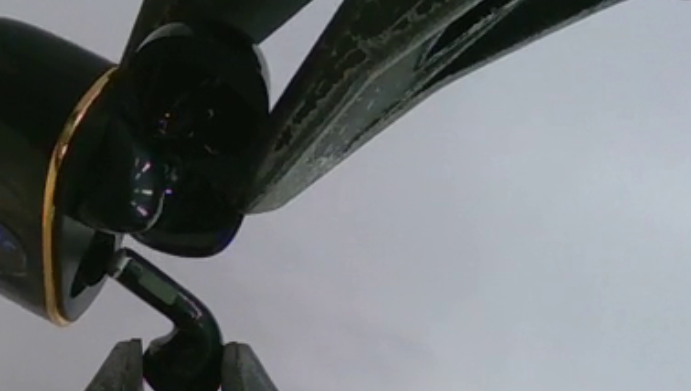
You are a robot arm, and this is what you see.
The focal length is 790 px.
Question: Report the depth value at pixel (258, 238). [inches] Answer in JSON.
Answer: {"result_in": 24.1}

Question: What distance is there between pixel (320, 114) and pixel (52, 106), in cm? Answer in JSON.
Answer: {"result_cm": 3.7}

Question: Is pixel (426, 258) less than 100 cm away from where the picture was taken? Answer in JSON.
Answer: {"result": true}

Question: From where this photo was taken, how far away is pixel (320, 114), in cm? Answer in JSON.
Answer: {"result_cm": 11.3}

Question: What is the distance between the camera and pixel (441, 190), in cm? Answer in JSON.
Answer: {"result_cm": 64.8}

